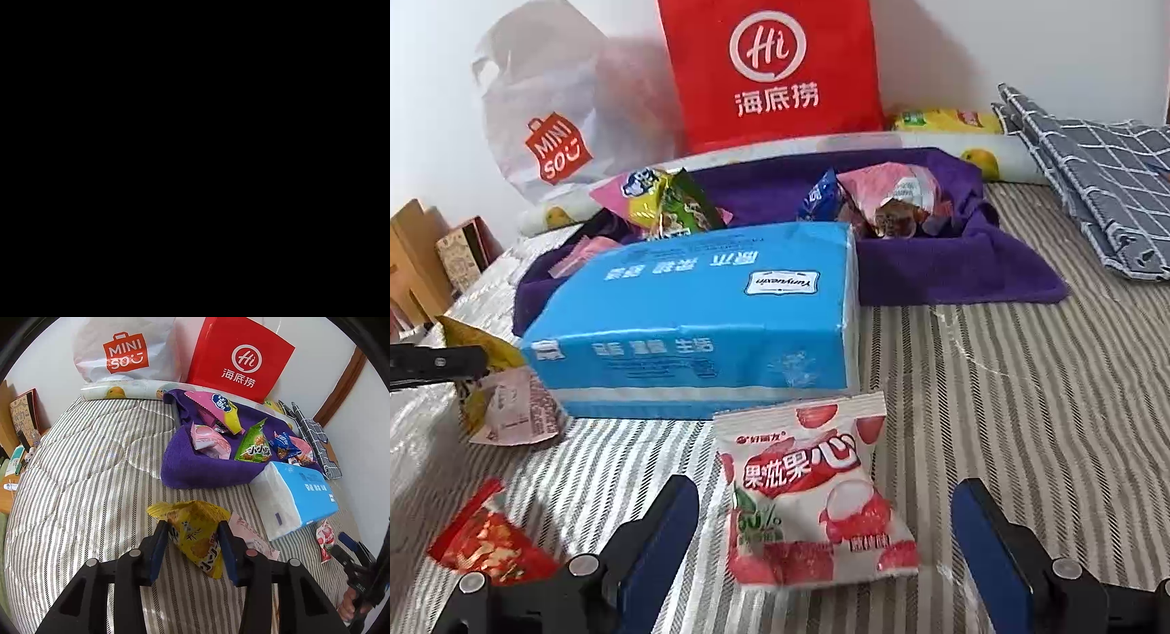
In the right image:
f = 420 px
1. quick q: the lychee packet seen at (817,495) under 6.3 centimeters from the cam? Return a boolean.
false
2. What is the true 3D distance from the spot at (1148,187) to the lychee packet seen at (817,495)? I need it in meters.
Around 0.420 meters, point to point.
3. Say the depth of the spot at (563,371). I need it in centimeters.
17.7 centimeters from the camera.
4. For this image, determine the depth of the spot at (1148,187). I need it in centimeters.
Estimated at 27.2 centimeters.
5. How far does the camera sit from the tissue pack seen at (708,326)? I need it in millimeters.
150 millimeters from the camera.
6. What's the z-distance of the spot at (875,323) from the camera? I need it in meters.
0.223 meters.
